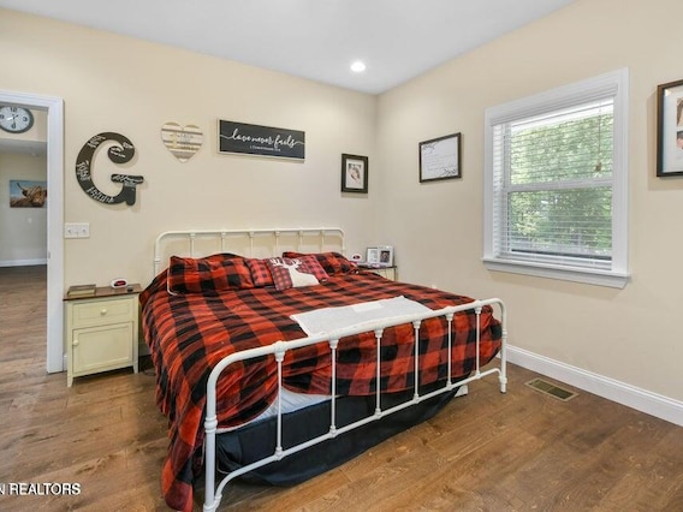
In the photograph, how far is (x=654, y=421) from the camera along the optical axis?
2221mm

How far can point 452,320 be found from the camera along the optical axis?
2217mm

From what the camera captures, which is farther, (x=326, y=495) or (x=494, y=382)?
(x=494, y=382)

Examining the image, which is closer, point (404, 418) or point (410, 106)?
point (404, 418)

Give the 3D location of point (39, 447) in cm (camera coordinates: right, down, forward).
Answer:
(-157, 100, 208)

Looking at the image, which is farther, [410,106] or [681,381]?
[410,106]

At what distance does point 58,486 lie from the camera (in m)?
1.78

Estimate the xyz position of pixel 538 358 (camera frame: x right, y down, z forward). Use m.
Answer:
(1.53, 0.80, 2.94)

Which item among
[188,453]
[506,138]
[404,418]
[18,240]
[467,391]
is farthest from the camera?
[18,240]

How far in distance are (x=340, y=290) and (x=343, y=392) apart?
1243 mm

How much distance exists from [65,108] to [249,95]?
1455 mm

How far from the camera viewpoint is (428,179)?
382 cm

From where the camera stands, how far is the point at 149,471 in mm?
1869

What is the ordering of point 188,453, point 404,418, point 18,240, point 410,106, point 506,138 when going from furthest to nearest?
1. point 18,240
2. point 410,106
3. point 506,138
4. point 404,418
5. point 188,453

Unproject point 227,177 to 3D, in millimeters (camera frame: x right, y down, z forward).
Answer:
(-1050, -732, 3639)

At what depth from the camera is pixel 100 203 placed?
3.17 m

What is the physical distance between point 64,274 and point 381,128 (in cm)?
335

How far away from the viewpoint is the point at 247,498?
5.52 ft

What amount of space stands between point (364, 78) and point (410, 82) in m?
0.48

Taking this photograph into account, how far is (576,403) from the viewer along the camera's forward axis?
2.45 meters

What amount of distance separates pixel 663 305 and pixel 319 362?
209 centimetres

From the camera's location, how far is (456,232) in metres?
3.58

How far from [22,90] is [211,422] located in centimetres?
296
